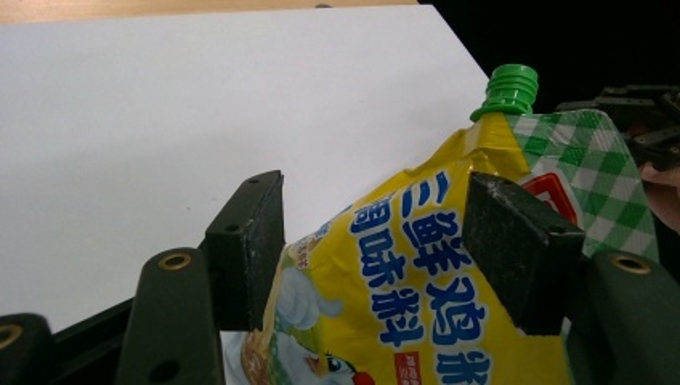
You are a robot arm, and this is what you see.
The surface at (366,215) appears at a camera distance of 144mm.
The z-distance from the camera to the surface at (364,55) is 415mm.
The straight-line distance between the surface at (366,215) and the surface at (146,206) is 149mm.
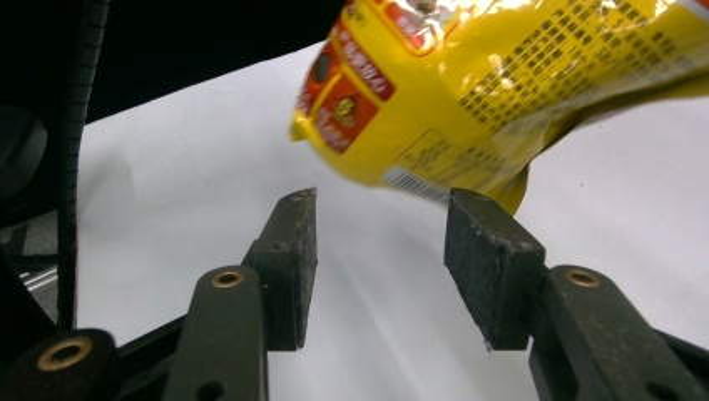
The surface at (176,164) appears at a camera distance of 272mm.
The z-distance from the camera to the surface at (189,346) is 54mm.
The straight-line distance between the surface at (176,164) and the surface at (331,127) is 183mm.
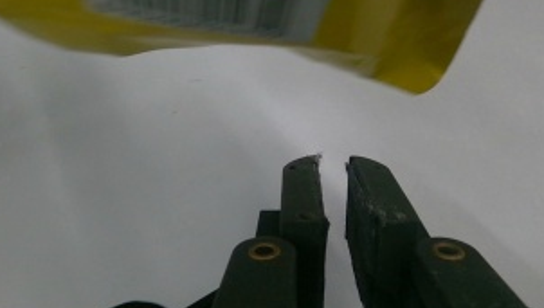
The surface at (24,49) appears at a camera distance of 254mm.
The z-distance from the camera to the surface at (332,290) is 124mm.
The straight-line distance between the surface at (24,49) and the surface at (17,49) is 6mm.
